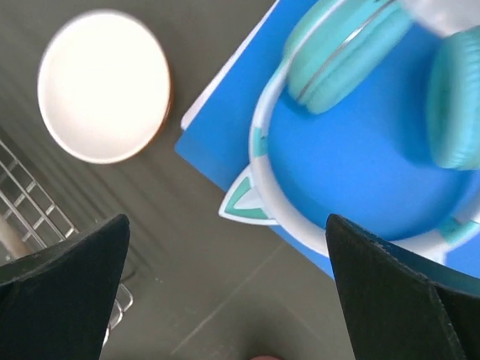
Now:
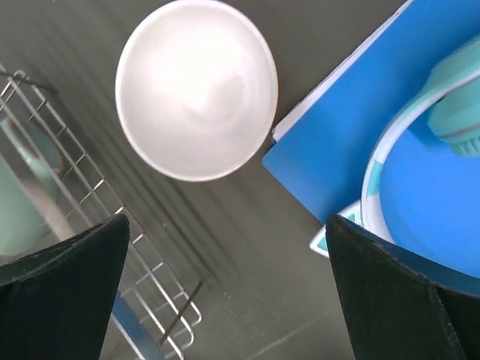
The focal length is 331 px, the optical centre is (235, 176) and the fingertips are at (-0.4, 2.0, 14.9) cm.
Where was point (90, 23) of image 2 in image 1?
[21, 50]
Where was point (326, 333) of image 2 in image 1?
[249, 300]
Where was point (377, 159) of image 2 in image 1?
[255, 125]
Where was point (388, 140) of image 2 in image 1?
[261, 105]
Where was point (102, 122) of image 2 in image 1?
[32, 131]
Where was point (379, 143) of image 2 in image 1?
[255, 111]
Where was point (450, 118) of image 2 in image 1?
[297, 75]
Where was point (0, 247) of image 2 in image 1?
out of view
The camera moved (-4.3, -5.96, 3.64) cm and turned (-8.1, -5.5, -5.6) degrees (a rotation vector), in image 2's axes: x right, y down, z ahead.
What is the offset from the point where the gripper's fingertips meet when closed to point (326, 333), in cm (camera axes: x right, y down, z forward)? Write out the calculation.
Same point in image 1: (249, 300)
Lens distortion: small
Corrected for the turn = (249, 300) rotated by (8.1, 5.5, 5.6) degrees = (270, 252)
Parallax in y = 252 - 333 = -81 px
Pixels from centre = 252 - 176 = 76 px
Depth = (focal length · move down - pixels from centre · move ahead) / parallax = (331 · (-5.96) - 76 · 3.64) / (-81) = (-1972.76 - 276.64) / (-81) = -2249.4 / (-81) = 27.8 cm
Right of the camera ≈ 7.8 cm
Down from the camera ≈ 13.4 cm
From the fingertips = (right, down, depth) - fingertips = (7.8, 13.4, 27.8) - (-0.4, 2.0, 14.9) = (8.2, 11.4, 12.9) cm
Between the fingers? no
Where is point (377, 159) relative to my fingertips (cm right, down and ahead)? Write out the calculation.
Same point in image 1: (255, 125)
Lens distortion: small
Corrected for the turn = (255, 125) rotated by (8.1, 5.5, 5.6) degrees = (296, 79)
Parallax in x = 296 - 377 = -81 px
Pixels from centre = 296 - 235 = 61 px
Depth = (focal length · move right - pixels from centre · move ahead) / parallax = (331 · (-4.3) - 61 · 3.64) / (-81) = (-1423.3 - 222.04) / (-81) = -1645.34 / (-81) = 20.3 cm
Right of the camera = (x - centre x) · depth / focal length = (377 - 235) · 20.3 / 331 = 8.7 cm
Down from the camera = (y - centre y) · depth / focal length = (159 - 176) · 20.3 / 331 = -1.0 cm
From the fingertips = (right, down, depth) - fingertips = (8.7, -1.0, 20.3) - (-0.4, 2.0, 14.9) = (9.1, -3.0, 5.4) cm
Between the fingers? no
